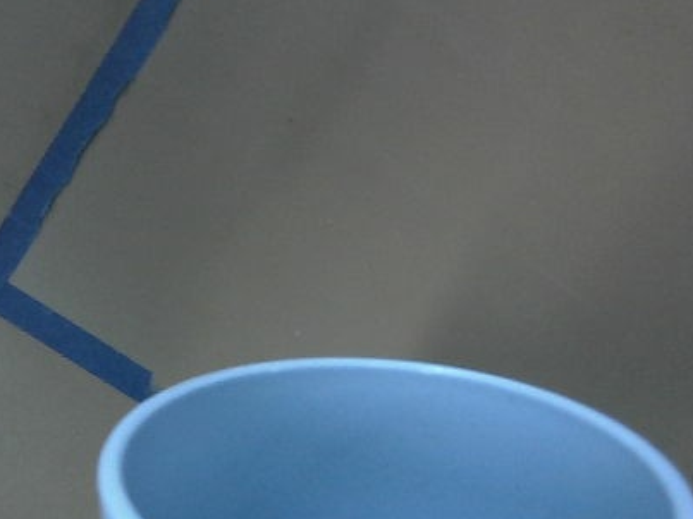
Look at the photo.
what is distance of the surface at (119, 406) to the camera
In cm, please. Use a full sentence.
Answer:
The surface at (119, 406) has a depth from the camera of 22.9 centimeters.
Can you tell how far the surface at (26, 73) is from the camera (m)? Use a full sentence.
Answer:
From the viewpoint of this photo, the surface at (26, 73) is 0.222 meters away.
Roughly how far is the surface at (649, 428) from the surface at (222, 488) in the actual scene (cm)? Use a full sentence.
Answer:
Measured in 3D, the distance from the surface at (649, 428) to the surface at (222, 488) is 13.3 centimeters.
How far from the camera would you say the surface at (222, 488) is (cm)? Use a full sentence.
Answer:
In camera coordinates, the surface at (222, 488) has a depth of 18.2 centimeters.
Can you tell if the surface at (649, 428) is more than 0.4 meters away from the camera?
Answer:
no
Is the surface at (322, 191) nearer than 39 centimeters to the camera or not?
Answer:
yes
